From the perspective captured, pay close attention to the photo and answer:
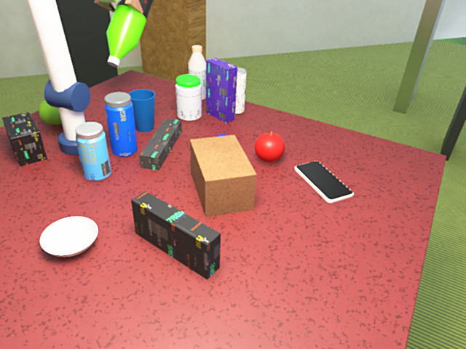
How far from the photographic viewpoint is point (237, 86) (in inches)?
46.07

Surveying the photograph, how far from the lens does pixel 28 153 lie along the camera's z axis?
37.34 inches

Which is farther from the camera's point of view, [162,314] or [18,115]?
[18,115]

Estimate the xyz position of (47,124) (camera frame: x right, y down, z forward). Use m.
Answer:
(-0.530, -0.143, 1.126)

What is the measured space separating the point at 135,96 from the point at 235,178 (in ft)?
1.549

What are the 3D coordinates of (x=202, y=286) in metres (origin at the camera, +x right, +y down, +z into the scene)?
(-0.053, 0.196, 0.685)

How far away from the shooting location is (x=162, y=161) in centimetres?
97.5

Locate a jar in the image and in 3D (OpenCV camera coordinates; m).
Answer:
(92,150), at (-0.308, -0.052, 0.866)

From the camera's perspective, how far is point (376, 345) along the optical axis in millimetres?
609

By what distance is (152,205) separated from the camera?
72.2 centimetres

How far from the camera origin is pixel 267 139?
3.192 ft

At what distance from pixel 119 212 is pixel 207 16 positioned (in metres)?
3.129

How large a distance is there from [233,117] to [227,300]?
2.125 ft

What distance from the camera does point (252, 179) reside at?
0.807 meters

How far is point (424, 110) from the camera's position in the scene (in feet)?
10.083

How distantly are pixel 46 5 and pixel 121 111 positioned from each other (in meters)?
0.261

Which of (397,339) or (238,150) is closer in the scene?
(397,339)

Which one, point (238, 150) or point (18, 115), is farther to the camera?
point (18, 115)
